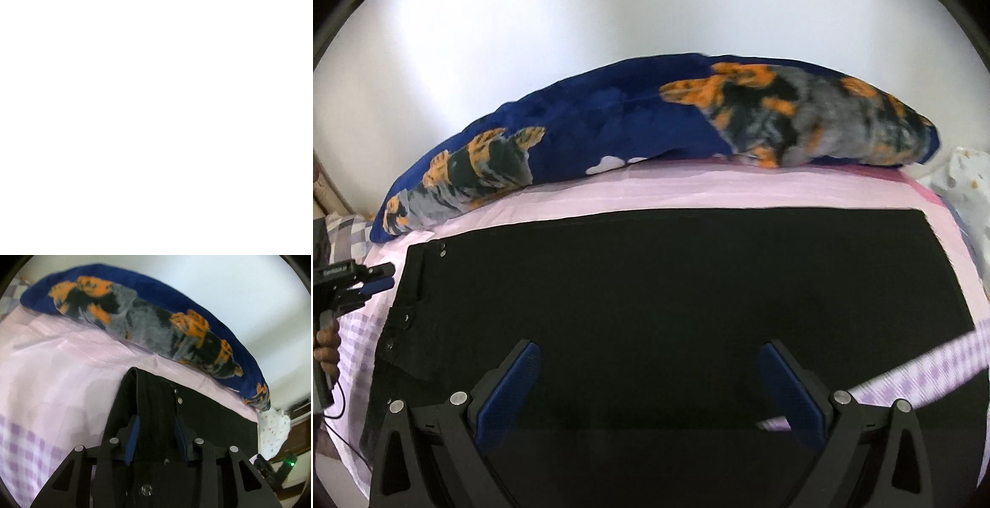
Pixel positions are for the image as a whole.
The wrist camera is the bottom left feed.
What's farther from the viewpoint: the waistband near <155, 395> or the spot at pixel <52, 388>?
The waistband near <155, 395>.

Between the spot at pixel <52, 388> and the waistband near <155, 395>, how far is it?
Roughly 13.2 cm.

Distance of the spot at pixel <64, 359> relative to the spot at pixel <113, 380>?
Roughly 7.4 cm.

